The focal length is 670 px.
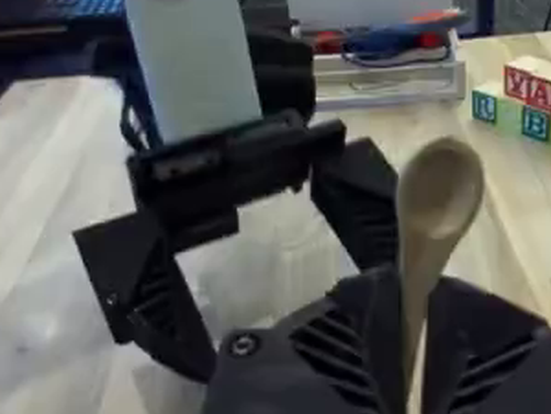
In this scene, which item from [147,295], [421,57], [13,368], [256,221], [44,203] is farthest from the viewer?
[421,57]

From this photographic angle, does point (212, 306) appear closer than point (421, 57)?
Yes

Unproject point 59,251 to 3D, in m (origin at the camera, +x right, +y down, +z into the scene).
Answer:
(-0.164, 0.035, 0.566)

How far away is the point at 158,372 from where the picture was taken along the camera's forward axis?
433 millimetres

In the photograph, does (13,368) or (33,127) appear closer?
(13,368)

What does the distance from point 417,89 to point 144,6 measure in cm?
40.1

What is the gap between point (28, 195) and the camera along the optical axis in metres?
0.648

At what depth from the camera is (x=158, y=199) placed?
0.397 metres

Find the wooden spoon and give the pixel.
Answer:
(432, 229)

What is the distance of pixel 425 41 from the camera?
703 millimetres

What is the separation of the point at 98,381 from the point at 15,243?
0.628 feet

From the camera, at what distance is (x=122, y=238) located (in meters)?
0.370

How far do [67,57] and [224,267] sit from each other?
0.841 metres

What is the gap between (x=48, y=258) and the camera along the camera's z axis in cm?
56.0

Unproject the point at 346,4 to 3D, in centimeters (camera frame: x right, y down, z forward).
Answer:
(8.1, -22.8, 76.6)

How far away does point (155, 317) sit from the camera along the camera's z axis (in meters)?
0.349

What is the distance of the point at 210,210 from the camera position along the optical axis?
413 mm

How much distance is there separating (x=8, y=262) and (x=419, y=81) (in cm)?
42.0
